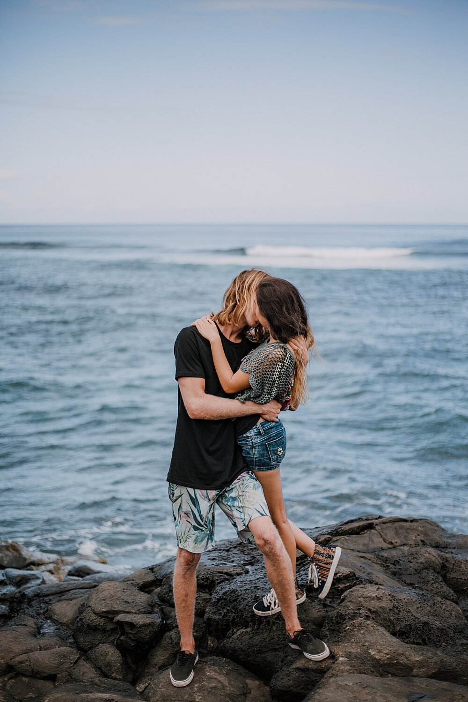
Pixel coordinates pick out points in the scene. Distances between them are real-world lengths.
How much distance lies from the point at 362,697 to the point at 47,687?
196 cm

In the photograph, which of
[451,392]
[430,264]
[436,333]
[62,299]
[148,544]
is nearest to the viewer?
[148,544]

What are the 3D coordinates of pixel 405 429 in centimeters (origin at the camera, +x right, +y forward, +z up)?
(323, 1150, -148)

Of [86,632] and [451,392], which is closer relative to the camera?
[86,632]

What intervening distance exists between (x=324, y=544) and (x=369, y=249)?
48072 mm

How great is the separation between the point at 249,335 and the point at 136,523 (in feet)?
16.1

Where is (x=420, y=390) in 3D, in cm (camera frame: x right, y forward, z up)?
(424, 1388, -90)

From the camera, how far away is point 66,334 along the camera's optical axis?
19.9 meters

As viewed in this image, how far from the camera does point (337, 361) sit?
1652cm

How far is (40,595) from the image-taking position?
210 inches

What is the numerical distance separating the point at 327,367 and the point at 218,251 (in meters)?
37.5

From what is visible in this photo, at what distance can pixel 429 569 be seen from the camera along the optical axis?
482cm

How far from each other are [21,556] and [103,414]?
571 centimetres

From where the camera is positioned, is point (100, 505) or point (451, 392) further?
point (451, 392)

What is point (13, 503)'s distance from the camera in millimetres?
8523

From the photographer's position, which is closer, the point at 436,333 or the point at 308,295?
the point at 436,333

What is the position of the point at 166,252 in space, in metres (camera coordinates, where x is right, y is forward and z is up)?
(-5.75, 52.19, 8.40)

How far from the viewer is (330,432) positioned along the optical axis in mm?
11406

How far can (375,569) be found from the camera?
466cm

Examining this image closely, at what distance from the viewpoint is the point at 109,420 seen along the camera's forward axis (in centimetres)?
1216

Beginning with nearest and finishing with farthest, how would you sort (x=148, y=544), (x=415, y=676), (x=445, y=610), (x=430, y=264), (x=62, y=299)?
(x=415, y=676) → (x=445, y=610) → (x=148, y=544) → (x=62, y=299) → (x=430, y=264)

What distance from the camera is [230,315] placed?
12.4 feet

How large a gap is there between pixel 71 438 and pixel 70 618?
6.72 m
